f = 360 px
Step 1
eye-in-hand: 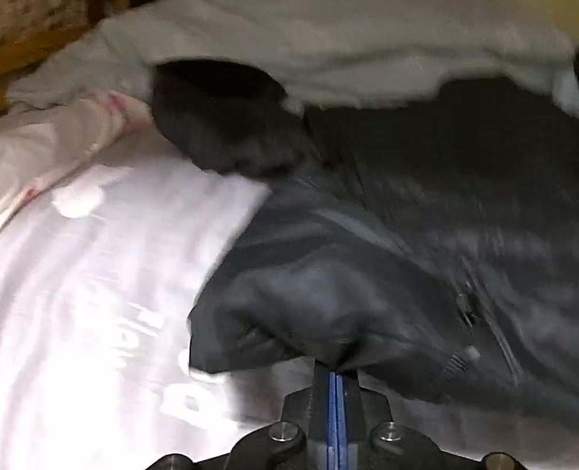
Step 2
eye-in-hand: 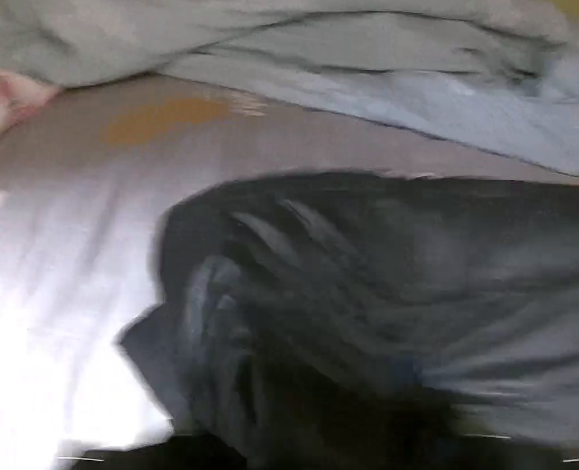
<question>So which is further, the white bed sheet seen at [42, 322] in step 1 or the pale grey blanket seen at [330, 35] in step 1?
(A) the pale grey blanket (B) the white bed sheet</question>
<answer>(A)</answer>
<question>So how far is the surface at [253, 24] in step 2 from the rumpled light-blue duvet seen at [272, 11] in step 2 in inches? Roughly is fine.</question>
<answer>1 inch</answer>
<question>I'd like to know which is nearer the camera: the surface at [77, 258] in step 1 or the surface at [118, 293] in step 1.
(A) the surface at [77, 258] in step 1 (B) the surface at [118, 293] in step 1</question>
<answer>(B)</answer>
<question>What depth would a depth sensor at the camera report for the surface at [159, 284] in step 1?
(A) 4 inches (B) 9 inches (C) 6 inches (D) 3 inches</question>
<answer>(B)</answer>
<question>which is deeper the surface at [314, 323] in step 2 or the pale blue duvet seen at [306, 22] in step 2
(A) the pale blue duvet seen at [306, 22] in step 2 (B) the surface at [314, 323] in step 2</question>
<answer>(A)</answer>
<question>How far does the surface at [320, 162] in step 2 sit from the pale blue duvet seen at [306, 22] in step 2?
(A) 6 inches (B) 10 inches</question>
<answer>(B)</answer>
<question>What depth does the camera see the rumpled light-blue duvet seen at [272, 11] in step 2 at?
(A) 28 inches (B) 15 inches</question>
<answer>(B)</answer>
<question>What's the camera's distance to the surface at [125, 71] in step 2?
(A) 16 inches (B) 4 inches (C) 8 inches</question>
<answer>(A)</answer>
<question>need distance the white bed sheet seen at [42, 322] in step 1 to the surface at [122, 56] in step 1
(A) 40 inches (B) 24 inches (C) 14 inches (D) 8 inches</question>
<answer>(B)</answer>
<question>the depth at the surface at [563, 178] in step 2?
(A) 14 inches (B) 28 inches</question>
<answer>(A)</answer>
